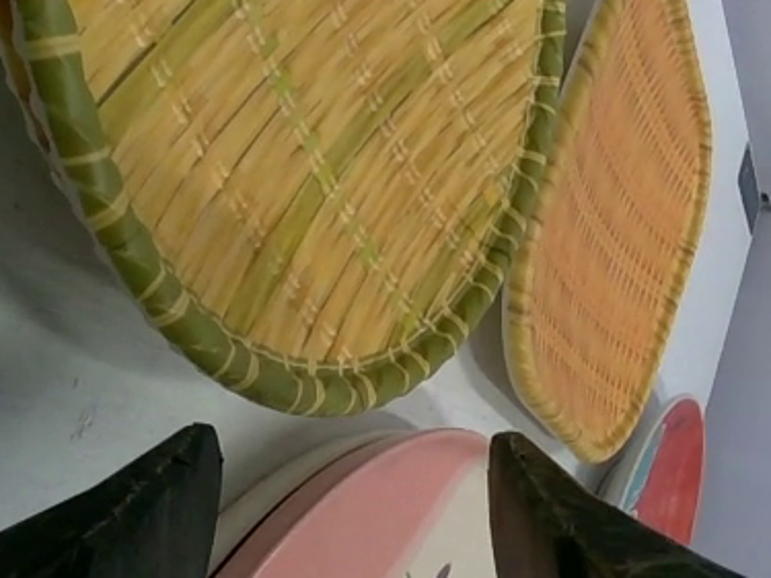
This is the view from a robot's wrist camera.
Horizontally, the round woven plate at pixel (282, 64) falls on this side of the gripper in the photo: left
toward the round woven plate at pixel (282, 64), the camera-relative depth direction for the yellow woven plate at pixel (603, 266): closer
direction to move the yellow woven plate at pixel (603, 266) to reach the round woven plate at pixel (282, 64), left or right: left
